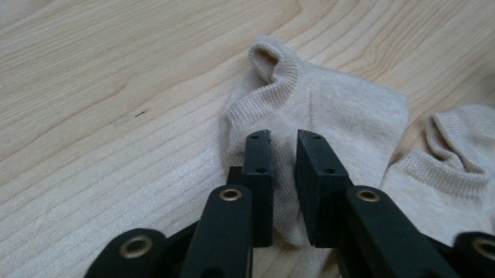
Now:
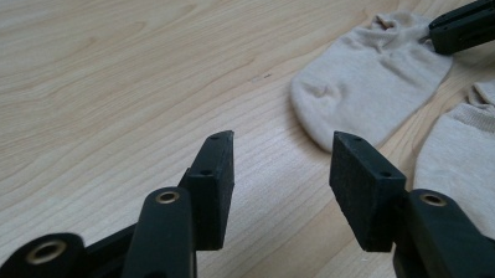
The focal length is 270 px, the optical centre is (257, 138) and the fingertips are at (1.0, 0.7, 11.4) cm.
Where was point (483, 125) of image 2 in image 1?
[443, 186]
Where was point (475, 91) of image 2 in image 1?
[435, 126]
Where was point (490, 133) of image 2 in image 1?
[452, 196]
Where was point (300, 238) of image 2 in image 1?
out of view
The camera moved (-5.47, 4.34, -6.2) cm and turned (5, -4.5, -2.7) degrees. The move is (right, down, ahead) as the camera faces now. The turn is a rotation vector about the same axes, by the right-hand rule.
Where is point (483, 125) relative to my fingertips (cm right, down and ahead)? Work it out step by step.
Same point in image 1: (443, 186)
Lens distortion: small
Corrected for the turn = (443, 186) rotated by (-5, 4.5, 2.7) degrees = (477, 225)
Shift in y = 225 - 125 = 100 px
Pixels from centre = 225 - 138 = 87 px
Depth = (focal length · move down - pixels from centre · move ahead) / shift = (270 · 4.34 - 87 · (-6.2)) / 100 = (1171.8 - (-539.4)) / 100 = 1711.2 / 100 = 17.1 cm
Right of the camera ≈ 14.5 cm
Down from the camera ≈ -0.8 cm
From the fingertips = (right, down, depth) - fingertips = (14.5, -0.8, 17.1) - (1.0, 0.7, 11.4) = (13.5, -1.5, 5.7) cm
Between the fingers? no
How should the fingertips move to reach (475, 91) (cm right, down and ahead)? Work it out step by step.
Same point in image 1: (435, 126)
Lens distortion: small
Corrected for the turn = (435, 126) rotated by (-5, 4.5, 2.7) degrees = (467, 159)
Shift in y = 159 - 91 = 68 px
Pixels from centre = 159 - 138 = 21 px
Depth = (focal length · move down - pixels from centre · move ahead) / shift = (270 · 4.34 - 21 · (-6.2)) / 68 = (1171.8 - (-130.2)) / 68 = 1302 / 68 = 19.1 cm
Right of the camera ≈ 15.6 cm
Down from the camera ≈ -3.4 cm
From the fingertips = (right, down, depth) - fingertips = (15.6, -3.4, 19.1) - (1.0, 0.7, 11.4) = (14.6, -4.1, 7.7) cm
Between the fingers? no
